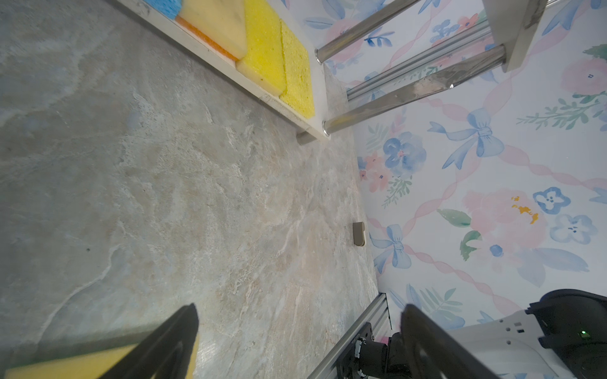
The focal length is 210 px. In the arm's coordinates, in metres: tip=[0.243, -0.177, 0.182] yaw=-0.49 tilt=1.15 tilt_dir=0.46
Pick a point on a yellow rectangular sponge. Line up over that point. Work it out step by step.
Yellow rectangular sponge: pixel (298, 96)
Spot straight below the gripper: (141, 301)
Error right in the picture ≈ 0.118 m
Error up in the picture ≈ 0.260 m
Picture right, in the arm's axes = (cos(yaw), sin(yaw)) = (cos(-0.49), sin(-0.49)) = (0.882, -0.471)
Picture up, in the arm's axes = (-sin(yaw), cos(yaw)) = (0.471, 0.882)
Move = error right × picture right + error up × picture up = 0.118 × (0.882, -0.471) + 0.260 × (0.471, 0.882) = (0.227, 0.174) m
New position = tip + move = (0.243, -0.177) + (0.227, 0.174) = (0.470, -0.003) m
Distance to move = √(0.227² + 0.174²) = 0.286 m
Lined up before the move (within 0.02 m)? 0.286 ≥ 0.02, so no
